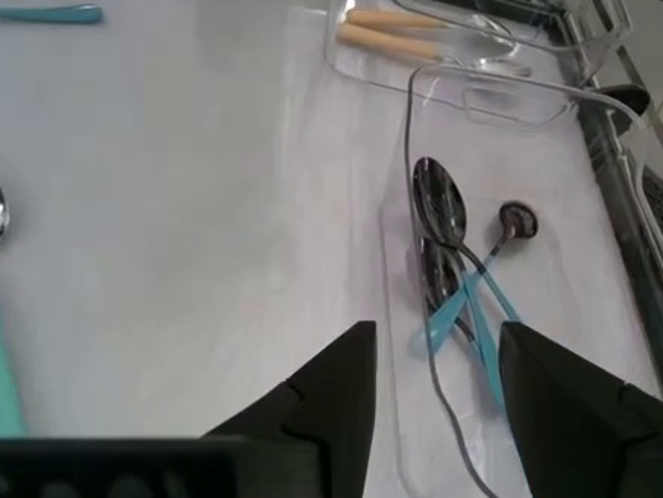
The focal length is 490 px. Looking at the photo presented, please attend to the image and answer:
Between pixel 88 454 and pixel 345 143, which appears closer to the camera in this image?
pixel 88 454

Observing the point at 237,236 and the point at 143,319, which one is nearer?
the point at 143,319

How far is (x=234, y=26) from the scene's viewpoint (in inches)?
18.60

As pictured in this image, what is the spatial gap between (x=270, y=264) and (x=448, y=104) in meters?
0.255

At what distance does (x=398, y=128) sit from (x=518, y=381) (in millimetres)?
373

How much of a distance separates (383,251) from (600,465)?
0.295 meters

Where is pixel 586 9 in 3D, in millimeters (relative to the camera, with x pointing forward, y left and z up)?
(536, -290, 273)

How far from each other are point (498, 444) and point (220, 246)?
213 mm

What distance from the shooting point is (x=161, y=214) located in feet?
1.107

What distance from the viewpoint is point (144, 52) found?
42.6 cm

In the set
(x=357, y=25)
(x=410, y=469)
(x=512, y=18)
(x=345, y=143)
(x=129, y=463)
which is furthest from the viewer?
(x=512, y=18)

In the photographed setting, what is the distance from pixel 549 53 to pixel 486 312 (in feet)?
1.220

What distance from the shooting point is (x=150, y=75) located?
1.352 feet

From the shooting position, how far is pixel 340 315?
318 millimetres

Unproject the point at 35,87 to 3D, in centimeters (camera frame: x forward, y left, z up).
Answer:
(38.1, 21.0, 11.6)

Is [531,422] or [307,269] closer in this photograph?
[531,422]

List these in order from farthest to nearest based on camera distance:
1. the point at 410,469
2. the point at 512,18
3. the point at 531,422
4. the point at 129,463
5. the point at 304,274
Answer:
the point at 512,18 → the point at 304,274 → the point at 410,469 → the point at 531,422 → the point at 129,463

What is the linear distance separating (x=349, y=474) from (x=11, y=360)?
0.834 feet

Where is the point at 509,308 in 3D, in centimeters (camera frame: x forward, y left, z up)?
(33.1, -12.4, -4.2)

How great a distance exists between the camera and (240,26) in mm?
474

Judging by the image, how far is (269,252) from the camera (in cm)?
33.6

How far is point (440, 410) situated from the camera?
291 millimetres

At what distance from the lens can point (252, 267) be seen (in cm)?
32.7
